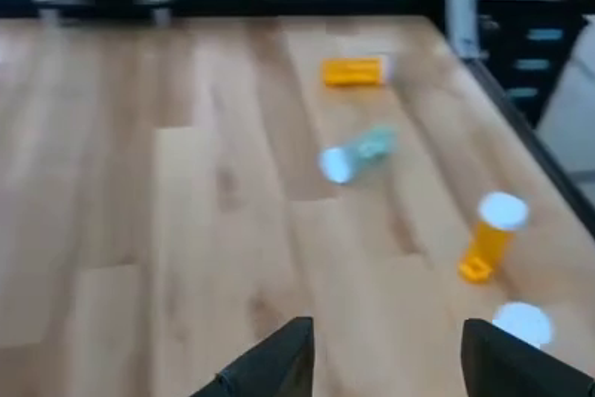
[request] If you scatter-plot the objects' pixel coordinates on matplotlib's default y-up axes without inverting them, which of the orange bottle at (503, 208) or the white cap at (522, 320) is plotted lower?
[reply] The orange bottle.
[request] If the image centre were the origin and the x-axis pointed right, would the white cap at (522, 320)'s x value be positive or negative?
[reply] Positive.
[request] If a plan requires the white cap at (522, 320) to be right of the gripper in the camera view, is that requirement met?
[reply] Yes.
